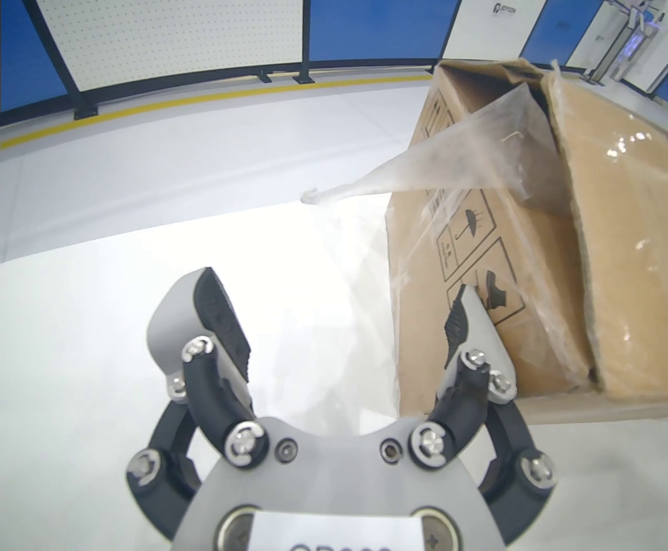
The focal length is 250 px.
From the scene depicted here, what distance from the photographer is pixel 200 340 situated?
8.1 centimetres

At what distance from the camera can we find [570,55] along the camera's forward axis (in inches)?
119.61

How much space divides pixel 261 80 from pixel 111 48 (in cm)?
90.6

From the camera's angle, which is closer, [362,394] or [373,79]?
[362,394]

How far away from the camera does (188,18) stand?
4.316 ft

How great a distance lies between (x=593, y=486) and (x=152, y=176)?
1.627 meters

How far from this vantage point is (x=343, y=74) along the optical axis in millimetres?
2053

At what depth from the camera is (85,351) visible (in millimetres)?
190

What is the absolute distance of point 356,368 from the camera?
0.698 feet

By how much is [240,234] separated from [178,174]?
123.6 cm

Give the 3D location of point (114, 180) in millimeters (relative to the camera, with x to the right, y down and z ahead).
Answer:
(-1067, -452, 1119)

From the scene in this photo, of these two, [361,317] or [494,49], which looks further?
[494,49]

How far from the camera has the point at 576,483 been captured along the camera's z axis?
18.0cm

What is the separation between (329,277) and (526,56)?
4.320m

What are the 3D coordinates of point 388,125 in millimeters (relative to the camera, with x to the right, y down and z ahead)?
(332, -1029, 1681)

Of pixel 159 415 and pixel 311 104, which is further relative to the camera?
pixel 311 104

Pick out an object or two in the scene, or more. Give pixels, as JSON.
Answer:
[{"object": "tape", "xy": [418, 166]}]

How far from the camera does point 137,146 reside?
1.266 metres
